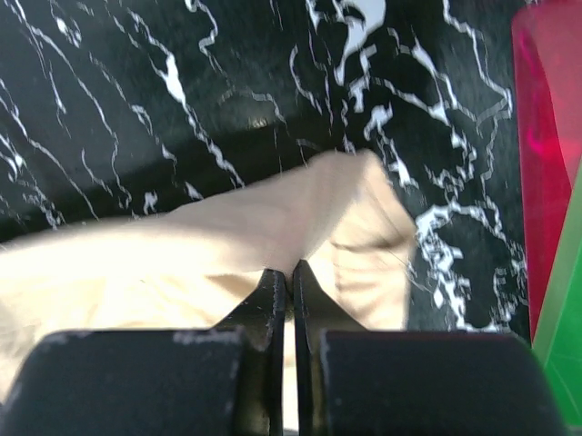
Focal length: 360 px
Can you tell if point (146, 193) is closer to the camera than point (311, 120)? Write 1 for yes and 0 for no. 0
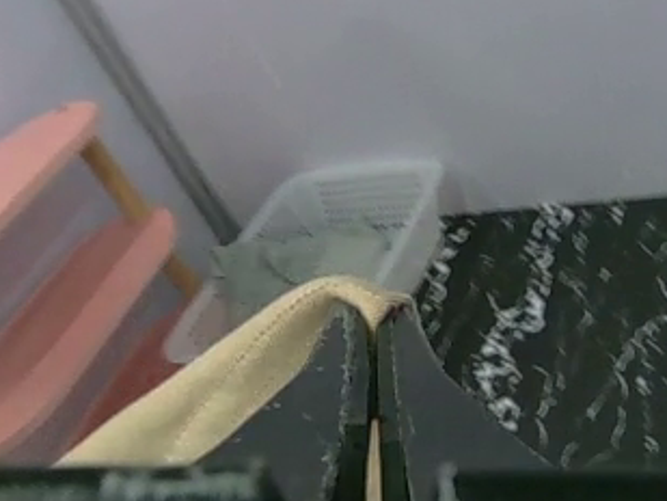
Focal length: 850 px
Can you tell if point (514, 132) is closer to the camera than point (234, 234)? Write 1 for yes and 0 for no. 1
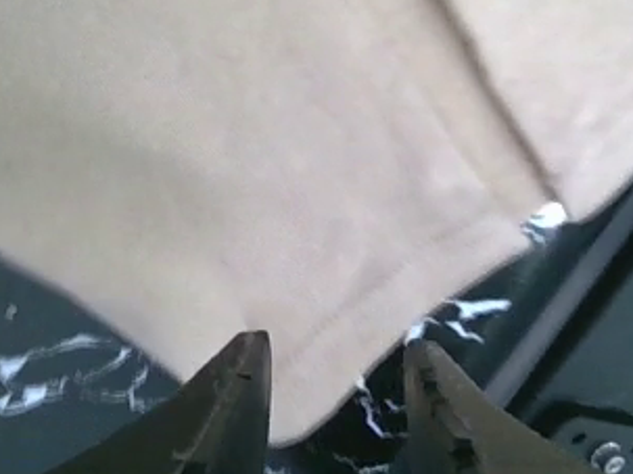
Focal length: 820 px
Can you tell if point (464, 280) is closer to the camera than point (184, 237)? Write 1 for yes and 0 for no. 0
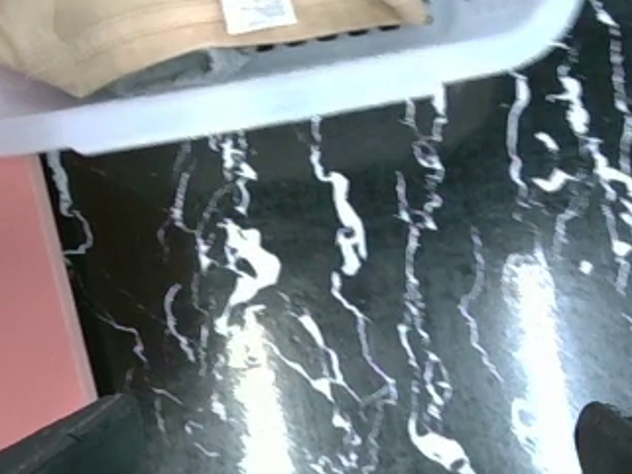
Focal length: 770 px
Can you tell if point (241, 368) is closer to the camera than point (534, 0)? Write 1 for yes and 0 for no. 0
